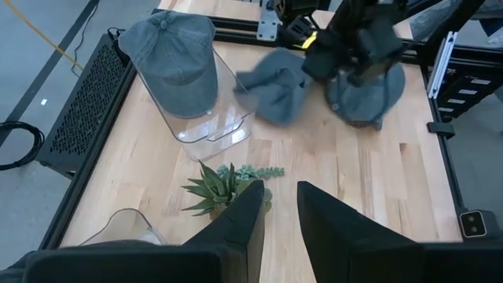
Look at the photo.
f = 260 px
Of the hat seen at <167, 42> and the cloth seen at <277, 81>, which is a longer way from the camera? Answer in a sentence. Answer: The farther one is the cloth.
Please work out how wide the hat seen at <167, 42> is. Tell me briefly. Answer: Maybe 6.1 in.
